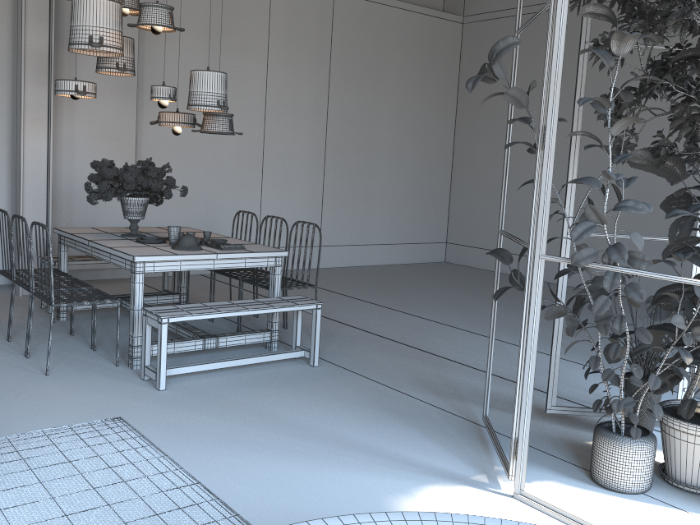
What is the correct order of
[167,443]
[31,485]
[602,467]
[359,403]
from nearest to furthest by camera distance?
[31,485] < [602,467] < [167,443] < [359,403]

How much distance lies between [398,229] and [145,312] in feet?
22.1

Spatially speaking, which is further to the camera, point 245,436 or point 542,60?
point 542,60

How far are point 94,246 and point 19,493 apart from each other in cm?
258

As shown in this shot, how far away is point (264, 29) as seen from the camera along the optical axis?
9172 mm

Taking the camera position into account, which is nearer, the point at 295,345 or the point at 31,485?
the point at 31,485

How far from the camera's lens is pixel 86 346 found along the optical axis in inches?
218

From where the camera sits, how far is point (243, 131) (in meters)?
9.20

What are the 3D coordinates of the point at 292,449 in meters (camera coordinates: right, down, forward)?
(-0.30, 0.97, 3.81)

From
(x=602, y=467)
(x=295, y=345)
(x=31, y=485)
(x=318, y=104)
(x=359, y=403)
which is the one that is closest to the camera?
(x=31, y=485)

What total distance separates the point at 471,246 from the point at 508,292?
90.7 inches

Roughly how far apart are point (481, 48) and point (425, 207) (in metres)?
2.55

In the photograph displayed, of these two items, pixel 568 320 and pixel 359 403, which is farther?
pixel 359 403

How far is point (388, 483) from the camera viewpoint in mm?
3481

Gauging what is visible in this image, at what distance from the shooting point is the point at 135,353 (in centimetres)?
501

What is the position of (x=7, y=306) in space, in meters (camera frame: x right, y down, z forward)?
(-3.15, 0.40, 6.72)

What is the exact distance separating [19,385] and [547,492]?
3.19 m

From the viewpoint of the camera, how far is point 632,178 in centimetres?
301

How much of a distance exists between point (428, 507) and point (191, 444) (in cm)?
130

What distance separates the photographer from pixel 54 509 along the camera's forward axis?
303 cm

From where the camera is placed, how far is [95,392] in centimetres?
451

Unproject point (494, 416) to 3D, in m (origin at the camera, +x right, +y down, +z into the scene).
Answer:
(0.89, 0.95, 4.52)

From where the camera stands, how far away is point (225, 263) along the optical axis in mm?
5341
